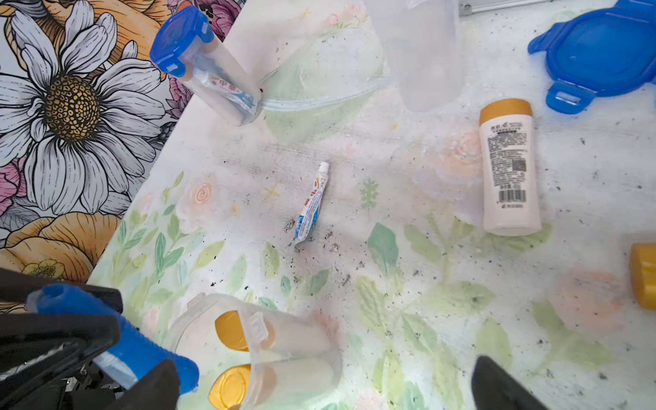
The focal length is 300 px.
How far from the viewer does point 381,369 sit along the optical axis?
26.6 centimetres

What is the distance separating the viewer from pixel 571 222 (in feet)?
0.80

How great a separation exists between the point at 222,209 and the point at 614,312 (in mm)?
422

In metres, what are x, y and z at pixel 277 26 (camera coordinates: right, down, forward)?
(-0.094, -0.308, 0.539)

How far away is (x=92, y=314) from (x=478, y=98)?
0.36 m

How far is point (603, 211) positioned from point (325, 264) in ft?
0.80

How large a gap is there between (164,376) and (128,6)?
2.164 feet

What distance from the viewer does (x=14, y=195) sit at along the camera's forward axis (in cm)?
47.2

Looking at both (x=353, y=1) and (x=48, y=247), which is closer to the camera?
(x=353, y=1)

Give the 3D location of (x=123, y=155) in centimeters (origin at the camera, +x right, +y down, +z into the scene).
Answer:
(-40.9, -9.2, 58.0)

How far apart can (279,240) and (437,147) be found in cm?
20.7

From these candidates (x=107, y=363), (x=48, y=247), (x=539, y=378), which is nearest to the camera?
(x=107, y=363)

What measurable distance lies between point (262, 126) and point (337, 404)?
356 mm

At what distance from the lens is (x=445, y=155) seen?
0.31 meters

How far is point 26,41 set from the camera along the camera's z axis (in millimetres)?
437

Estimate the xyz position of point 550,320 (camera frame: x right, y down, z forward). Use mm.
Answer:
(169, 81, 227)

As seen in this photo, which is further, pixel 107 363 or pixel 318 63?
pixel 318 63

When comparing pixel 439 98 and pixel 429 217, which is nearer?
pixel 429 217

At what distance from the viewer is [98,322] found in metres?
0.13

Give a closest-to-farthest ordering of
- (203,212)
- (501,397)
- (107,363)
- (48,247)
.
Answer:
(501,397) → (107,363) → (203,212) → (48,247)

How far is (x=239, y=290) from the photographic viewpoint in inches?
14.33

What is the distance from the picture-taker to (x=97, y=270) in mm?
517

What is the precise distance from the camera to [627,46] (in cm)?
26.2
